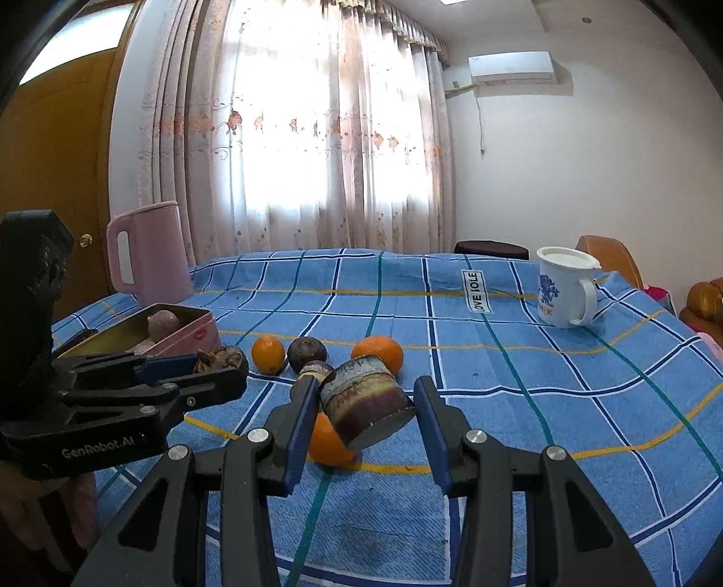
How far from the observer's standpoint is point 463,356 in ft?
0.880

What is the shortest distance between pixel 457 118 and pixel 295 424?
287.3 centimetres

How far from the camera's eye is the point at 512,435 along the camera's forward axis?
0.161m

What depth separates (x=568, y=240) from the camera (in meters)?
1.811

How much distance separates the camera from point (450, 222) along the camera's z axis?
233.7 cm

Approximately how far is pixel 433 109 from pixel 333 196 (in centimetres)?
142.7

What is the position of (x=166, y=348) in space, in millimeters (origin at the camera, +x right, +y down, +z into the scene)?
(-202, 39, 228)

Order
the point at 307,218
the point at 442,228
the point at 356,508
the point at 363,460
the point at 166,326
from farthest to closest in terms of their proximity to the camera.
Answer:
the point at 442,228 → the point at 307,218 → the point at 166,326 → the point at 363,460 → the point at 356,508

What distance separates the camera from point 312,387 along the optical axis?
0.110m

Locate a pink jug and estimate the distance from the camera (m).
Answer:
(147, 253), 0.421 m

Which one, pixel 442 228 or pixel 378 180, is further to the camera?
pixel 442 228

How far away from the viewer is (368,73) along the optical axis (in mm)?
1318

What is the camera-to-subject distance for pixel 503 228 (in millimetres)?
2192

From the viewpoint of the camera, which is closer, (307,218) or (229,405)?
(229,405)

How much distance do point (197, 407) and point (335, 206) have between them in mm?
1496

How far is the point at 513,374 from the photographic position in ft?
0.751

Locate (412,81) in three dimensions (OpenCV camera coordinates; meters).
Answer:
(0.393, -1.868, 1.657)

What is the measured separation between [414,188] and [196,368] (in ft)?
7.109
